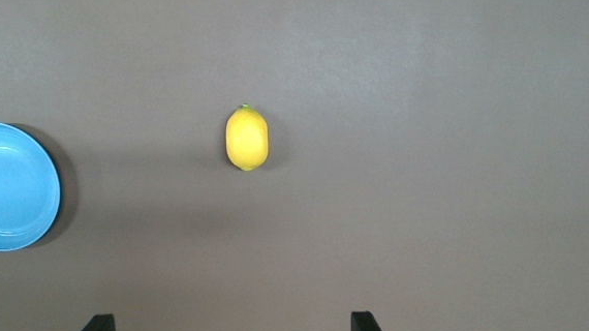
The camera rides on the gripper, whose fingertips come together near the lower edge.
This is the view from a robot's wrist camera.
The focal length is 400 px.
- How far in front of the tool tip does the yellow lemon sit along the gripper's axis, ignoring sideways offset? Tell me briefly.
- Around 0.390 m to go.
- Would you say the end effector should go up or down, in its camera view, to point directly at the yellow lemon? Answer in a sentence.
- Camera frame says up.
